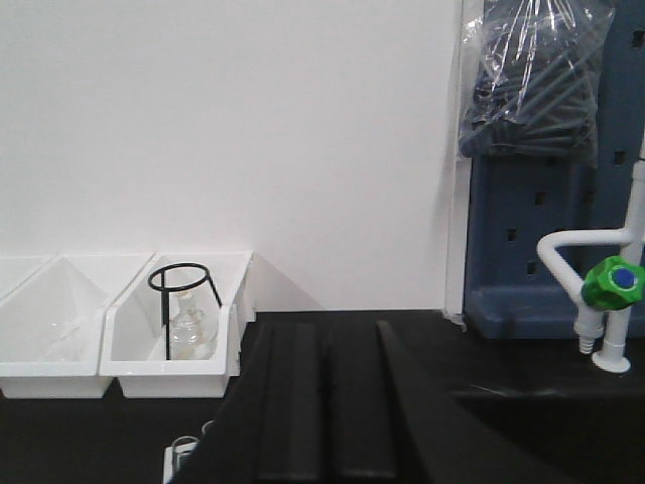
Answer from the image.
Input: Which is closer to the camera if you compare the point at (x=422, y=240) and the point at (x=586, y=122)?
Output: The point at (x=586, y=122) is the nearer one.
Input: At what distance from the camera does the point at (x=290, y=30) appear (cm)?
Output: 68.6 cm, roughly.
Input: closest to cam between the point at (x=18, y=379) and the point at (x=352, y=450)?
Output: The point at (x=352, y=450), it seems.
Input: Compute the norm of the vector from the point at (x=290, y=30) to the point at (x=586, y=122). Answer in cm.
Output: It's about 40.0 cm.
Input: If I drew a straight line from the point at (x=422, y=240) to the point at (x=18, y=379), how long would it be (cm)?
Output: Straight line: 58.5 cm.
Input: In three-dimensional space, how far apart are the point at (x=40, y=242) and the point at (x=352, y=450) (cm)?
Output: Roughly 86.2 cm in a straight line.
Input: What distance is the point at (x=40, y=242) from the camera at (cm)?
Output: Depth: 80.7 cm.
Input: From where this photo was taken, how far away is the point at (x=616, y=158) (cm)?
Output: That's 70.0 cm.
